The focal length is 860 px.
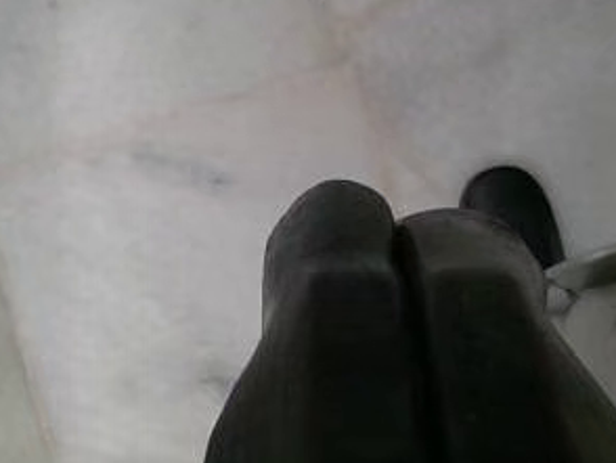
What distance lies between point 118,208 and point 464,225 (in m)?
0.608

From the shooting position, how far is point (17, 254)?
0.690 m

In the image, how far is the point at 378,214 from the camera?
97 millimetres

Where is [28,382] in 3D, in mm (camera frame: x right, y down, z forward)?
(-226, 122, 700)

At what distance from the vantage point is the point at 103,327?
687 mm

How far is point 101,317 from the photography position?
68.6 centimetres

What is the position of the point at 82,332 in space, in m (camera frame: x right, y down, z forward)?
(-0.179, 0.080, 0.689)

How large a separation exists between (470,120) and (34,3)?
352mm

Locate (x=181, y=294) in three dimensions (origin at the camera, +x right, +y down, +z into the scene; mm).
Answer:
(-99, 49, 675)

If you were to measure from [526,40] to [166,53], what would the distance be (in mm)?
274

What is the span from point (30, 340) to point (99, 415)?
82 mm

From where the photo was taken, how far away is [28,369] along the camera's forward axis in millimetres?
699

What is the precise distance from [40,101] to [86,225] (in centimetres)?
10.5

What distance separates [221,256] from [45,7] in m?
0.241

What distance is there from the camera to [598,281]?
0.298 metres

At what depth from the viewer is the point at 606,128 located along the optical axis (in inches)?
24.40

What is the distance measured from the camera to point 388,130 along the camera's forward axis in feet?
2.097

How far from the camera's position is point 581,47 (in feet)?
2.023
